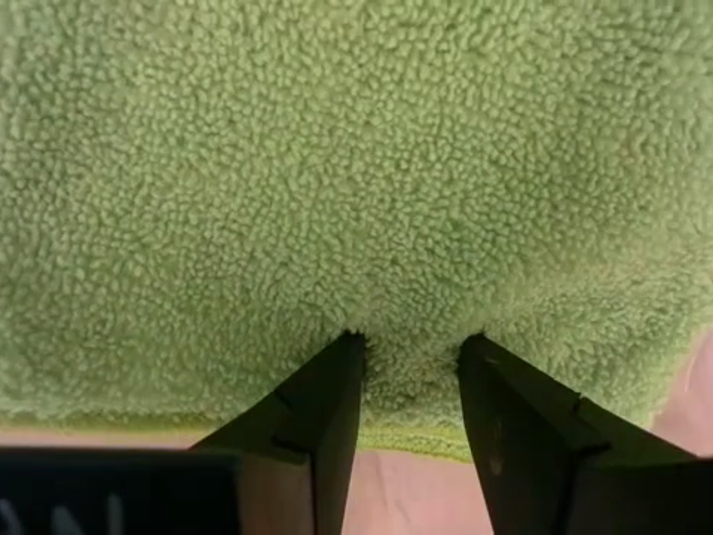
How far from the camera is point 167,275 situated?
0.099 meters

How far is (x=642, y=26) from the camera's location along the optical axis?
8.3 centimetres

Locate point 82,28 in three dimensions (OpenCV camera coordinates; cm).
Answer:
(-4.6, -4.0, 8.1)

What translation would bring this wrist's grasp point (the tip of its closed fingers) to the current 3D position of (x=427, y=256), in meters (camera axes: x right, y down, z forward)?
(0.002, -0.022, -0.011)

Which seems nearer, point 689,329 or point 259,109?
point 259,109

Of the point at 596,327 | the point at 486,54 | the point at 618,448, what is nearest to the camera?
the point at 618,448

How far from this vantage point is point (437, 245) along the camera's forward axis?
9.7 cm

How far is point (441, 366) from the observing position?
10.8cm

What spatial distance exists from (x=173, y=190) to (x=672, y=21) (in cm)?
9.5

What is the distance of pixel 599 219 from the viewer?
95 millimetres

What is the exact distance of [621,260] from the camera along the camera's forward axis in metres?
0.100

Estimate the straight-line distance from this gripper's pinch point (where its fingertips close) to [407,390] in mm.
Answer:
8

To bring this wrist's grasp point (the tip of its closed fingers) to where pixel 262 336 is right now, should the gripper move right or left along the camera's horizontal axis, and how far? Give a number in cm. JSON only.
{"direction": "left", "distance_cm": 3.3}

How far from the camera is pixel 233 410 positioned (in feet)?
0.361

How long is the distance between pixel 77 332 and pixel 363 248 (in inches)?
2.47

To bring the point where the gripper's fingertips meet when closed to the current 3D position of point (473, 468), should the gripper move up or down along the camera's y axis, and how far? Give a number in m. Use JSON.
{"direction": "down", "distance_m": 0.033}

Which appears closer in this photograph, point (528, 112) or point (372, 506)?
point (528, 112)

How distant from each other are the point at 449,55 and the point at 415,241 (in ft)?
0.114

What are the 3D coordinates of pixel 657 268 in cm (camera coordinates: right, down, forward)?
(6.5, 0.0, 10.1)

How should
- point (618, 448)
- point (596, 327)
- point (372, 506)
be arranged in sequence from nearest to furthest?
point (618, 448), point (596, 327), point (372, 506)

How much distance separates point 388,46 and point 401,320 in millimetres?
54

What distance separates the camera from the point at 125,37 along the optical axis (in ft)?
0.267

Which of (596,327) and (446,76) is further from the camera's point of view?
(596,327)

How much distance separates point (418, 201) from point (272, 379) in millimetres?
51

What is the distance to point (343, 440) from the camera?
0.259 ft

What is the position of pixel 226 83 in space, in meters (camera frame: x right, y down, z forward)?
(-0.023, -0.032, 0.084)

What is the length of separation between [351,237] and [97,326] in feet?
0.186
